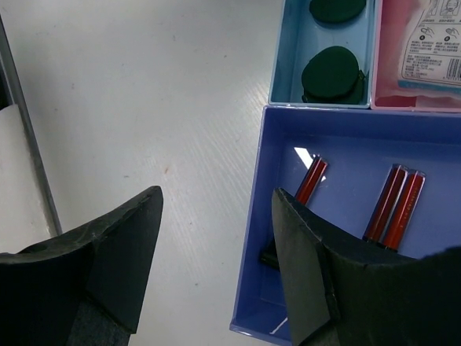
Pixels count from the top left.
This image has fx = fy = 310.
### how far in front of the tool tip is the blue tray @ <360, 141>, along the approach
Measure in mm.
106 mm

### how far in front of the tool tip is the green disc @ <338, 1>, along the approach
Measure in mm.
230 mm

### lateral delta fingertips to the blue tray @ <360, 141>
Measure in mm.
right by 124 mm

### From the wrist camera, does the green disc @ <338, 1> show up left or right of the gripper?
right

